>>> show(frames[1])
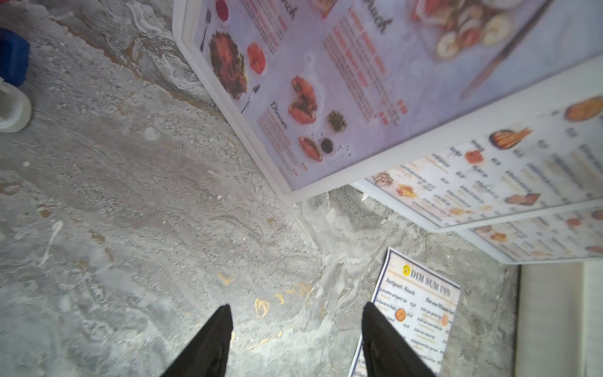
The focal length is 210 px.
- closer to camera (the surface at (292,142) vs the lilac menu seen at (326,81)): lilac menu seen at (326,81)
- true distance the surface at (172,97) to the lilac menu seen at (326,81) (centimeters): 13
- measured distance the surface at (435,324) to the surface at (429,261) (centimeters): 8
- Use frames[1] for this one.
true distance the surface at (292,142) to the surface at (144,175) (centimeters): 12
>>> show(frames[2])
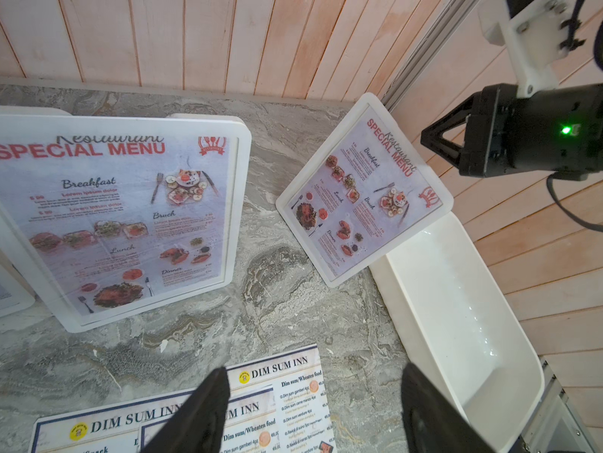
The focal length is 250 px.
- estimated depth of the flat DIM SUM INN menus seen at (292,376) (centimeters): 33
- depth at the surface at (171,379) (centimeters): 28
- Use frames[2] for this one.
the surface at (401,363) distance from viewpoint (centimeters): 40
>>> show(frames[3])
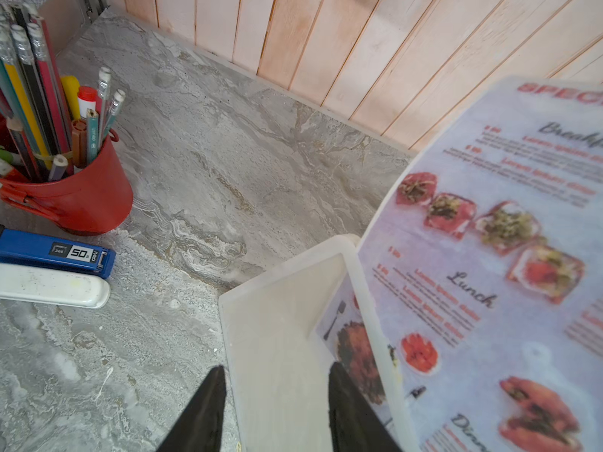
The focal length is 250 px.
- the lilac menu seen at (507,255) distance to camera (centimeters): 12
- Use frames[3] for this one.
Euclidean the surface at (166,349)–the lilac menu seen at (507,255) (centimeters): 31
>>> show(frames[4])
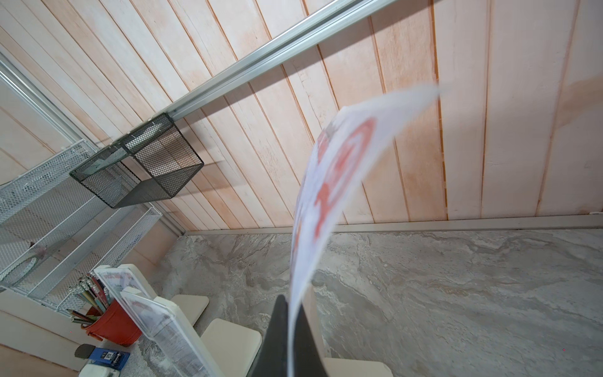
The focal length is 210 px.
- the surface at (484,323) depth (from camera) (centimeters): 28
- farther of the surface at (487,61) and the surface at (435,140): surface at (435,140)
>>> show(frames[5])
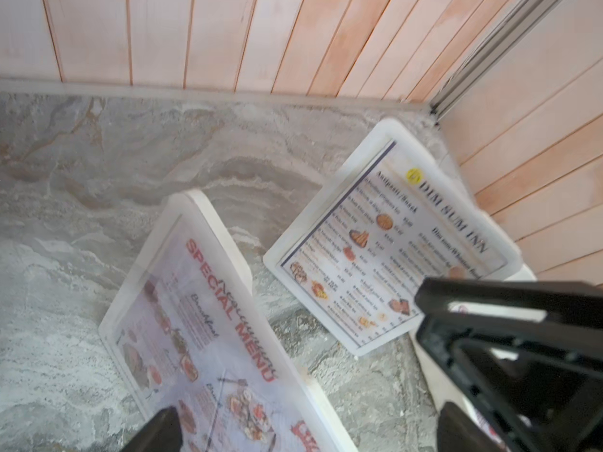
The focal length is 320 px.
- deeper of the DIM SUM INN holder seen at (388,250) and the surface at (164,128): surface at (164,128)
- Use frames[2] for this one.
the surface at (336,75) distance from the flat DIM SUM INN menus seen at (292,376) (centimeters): 59
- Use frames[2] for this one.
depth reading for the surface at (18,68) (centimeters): 37
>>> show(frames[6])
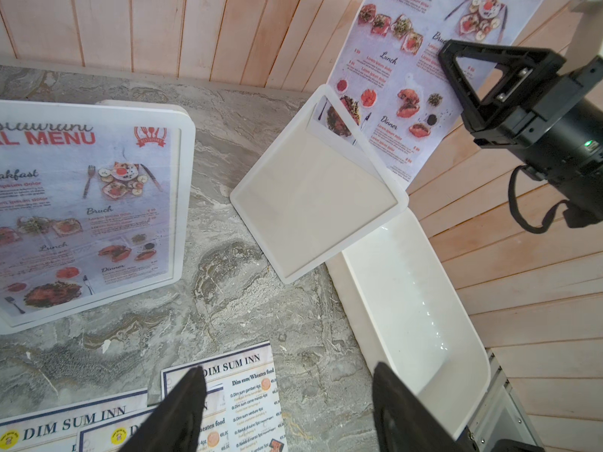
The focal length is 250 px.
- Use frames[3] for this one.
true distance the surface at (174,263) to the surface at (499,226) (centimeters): 31
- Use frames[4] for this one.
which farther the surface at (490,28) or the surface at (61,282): surface at (61,282)
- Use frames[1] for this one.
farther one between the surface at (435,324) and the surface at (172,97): surface at (435,324)
